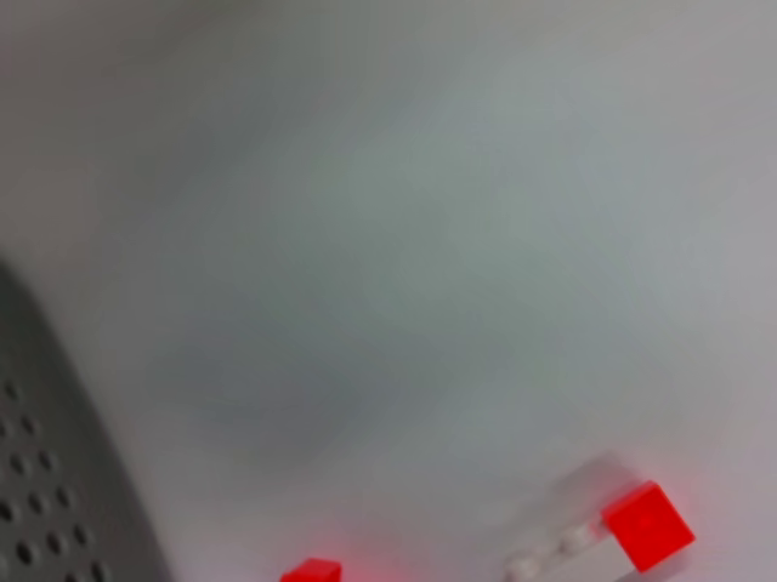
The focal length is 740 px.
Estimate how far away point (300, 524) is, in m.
0.206
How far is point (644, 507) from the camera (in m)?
0.180
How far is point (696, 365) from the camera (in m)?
0.190
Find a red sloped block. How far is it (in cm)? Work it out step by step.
Pixel: (648, 528)
Endpoints: (621, 544), (672, 508)
Span in pixels = √((672 - 621)² + (544 - 508)²) = 62 px
Actual span ≈ 1.5 cm
Depth = focal length × actual span / span in pixels = 740 × 1.5 / 62 = 17.9 cm
